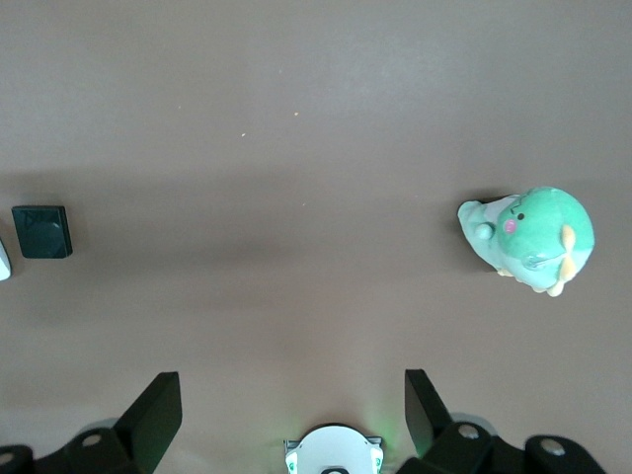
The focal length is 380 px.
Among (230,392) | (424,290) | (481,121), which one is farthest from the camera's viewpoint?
(230,392)

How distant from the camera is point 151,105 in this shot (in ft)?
1.798

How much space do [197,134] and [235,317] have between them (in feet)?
1.001

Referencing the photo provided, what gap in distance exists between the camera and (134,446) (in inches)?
4.48

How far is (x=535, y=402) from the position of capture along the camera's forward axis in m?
0.714

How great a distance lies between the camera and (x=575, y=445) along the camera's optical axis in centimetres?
9.5

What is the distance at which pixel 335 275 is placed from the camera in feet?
2.072

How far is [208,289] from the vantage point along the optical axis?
2.094ft

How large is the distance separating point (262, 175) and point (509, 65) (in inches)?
15.22

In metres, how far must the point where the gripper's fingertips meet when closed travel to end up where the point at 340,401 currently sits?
0.601

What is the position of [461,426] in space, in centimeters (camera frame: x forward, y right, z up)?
(10.8, 4.1, -5.3)

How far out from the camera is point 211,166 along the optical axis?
57.5cm

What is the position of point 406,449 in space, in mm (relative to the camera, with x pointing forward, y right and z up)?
(747, 174, -416)

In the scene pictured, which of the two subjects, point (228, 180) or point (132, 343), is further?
point (132, 343)

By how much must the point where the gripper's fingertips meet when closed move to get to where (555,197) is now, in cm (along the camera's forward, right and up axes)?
(27.2, 28.3, 10.6)

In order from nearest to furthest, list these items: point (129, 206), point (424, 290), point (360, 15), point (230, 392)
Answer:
1. point (360, 15)
2. point (129, 206)
3. point (424, 290)
4. point (230, 392)

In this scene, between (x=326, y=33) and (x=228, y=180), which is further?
(x=228, y=180)

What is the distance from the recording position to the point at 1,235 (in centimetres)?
60.7

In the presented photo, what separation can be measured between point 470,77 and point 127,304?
0.648 m

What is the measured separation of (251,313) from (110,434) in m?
0.554

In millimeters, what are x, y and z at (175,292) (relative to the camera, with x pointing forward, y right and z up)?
(640, -240, -91)

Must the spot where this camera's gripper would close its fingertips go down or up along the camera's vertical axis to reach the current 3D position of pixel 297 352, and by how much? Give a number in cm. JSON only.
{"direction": "down", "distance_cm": 14.1}

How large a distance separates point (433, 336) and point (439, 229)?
19.5 cm

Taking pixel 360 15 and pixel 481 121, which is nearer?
pixel 360 15

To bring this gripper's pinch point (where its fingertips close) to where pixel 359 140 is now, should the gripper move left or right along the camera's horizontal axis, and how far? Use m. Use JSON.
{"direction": "right", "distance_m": 0.073}

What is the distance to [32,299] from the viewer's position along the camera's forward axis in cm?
64.2
